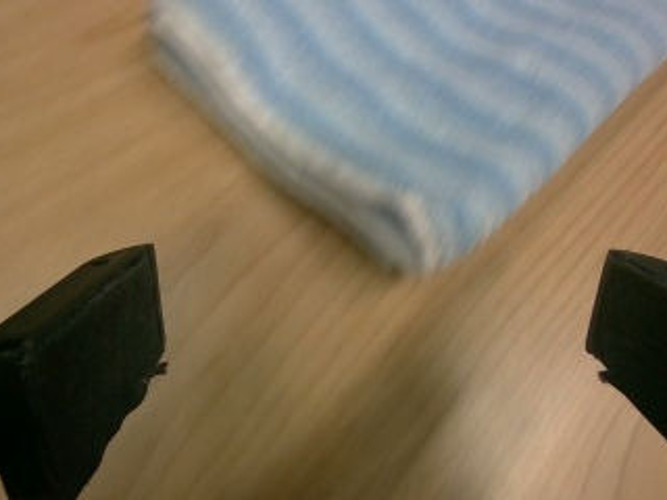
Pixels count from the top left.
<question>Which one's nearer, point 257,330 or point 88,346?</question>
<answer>Point 88,346.</answer>
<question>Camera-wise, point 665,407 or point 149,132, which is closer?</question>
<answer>Point 665,407.</answer>
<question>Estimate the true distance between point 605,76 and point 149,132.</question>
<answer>About 17.5 centimetres.</answer>
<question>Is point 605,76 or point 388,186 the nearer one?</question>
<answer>Point 388,186.</answer>
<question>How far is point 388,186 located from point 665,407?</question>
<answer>About 9.5 centimetres.</answer>
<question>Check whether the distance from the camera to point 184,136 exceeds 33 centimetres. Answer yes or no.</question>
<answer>No.</answer>
